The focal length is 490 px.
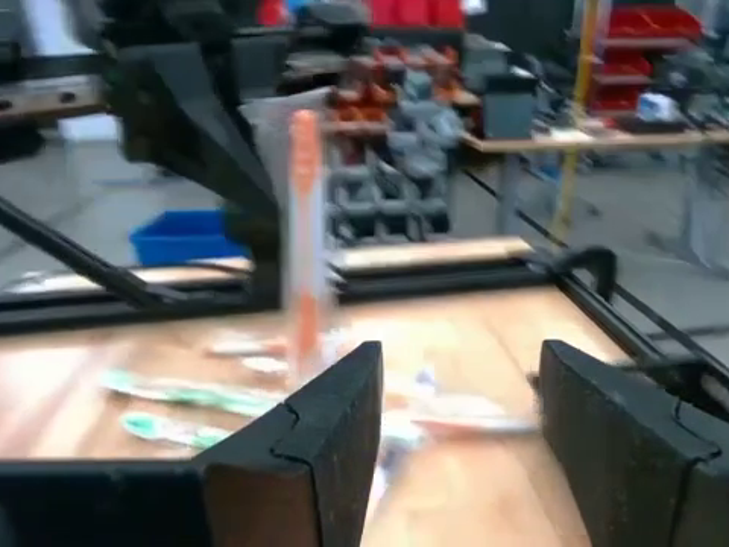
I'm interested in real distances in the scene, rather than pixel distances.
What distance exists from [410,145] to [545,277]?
1620mm

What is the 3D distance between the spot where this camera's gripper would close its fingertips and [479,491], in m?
0.274

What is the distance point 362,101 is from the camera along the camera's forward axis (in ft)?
6.946

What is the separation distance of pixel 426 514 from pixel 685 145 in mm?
2482

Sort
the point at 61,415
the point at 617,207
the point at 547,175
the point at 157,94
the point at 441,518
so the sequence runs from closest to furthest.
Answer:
the point at 157,94
the point at 441,518
the point at 61,415
the point at 617,207
the point at 547,175

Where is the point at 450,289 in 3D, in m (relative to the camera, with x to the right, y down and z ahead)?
(0.110, 0.020, 0.616)

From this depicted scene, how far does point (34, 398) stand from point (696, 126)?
8.952 ft

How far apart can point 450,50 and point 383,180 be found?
2.009ft

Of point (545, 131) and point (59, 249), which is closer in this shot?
point (59, 249)

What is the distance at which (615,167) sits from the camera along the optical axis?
4804 millimetres

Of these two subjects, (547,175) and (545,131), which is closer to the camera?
(545,131)

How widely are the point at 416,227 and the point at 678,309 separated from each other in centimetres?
132.7

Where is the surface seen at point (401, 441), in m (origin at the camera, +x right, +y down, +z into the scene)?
(0.030, 0.134, 0.390)

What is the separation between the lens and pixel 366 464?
0.282 ft

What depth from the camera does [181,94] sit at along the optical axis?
0.188 meters

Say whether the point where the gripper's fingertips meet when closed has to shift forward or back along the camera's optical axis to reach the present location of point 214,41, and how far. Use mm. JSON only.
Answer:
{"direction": "forward", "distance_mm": 105}

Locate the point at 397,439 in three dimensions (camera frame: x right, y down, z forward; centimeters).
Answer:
(2.7, 13.3, 39.2)

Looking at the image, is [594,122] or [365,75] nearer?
[365,75]

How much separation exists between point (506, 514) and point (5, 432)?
40.9 cm

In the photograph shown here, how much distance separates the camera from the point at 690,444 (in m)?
0.057

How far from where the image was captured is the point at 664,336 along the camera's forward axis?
202.5 cm

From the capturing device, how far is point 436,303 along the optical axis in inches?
23.57

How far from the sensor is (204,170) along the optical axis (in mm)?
209

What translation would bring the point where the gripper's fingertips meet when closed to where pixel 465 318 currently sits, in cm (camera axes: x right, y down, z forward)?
(9.7, 3.3, 45.3)

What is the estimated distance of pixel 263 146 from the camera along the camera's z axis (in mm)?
202

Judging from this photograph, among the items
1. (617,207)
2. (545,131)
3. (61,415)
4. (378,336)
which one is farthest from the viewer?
(617,207)

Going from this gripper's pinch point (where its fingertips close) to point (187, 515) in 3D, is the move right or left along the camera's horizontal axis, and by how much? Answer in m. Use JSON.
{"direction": "left", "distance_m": 0.034}
